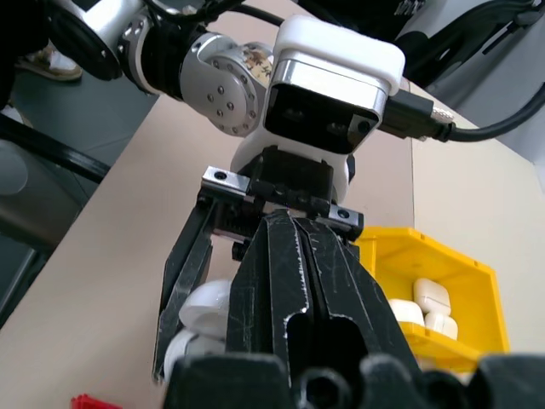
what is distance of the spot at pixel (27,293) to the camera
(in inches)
10.0in.
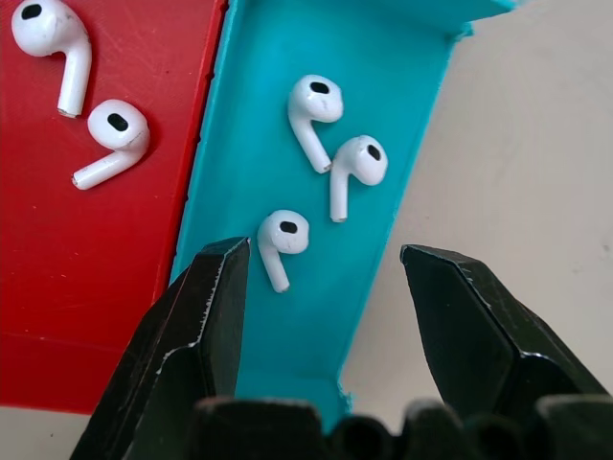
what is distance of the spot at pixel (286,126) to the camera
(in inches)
5.1in.
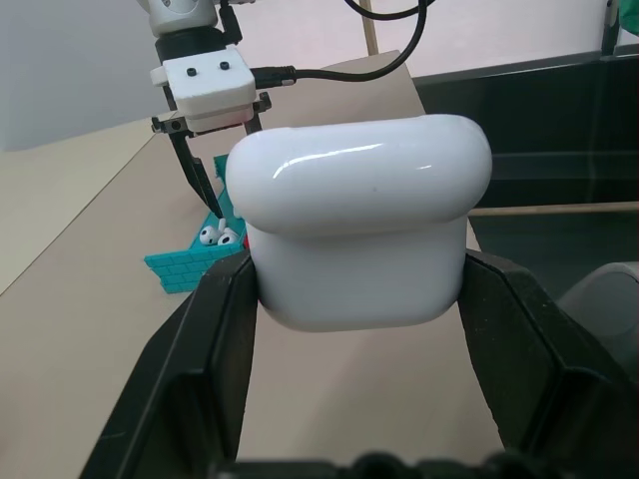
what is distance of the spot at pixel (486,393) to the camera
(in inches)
3.1in.
